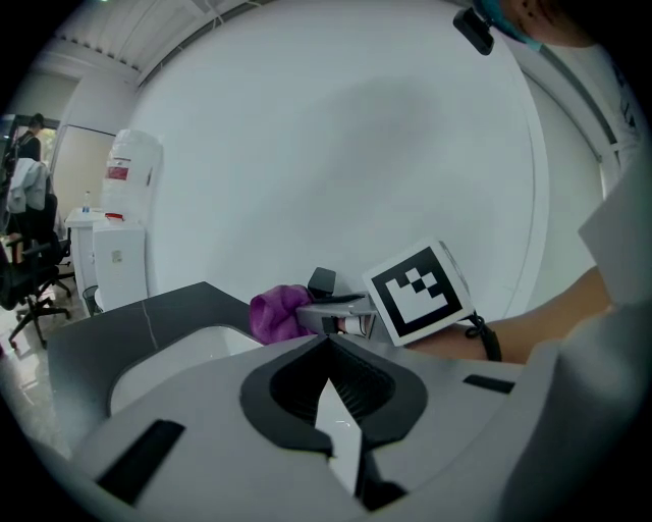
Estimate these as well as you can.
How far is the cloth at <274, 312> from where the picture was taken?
18.2 cm.
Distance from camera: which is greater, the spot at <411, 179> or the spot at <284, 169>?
The spot at <284, 169>.
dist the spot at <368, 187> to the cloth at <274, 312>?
30.1 cm.
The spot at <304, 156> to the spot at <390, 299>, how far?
37.0 cm.
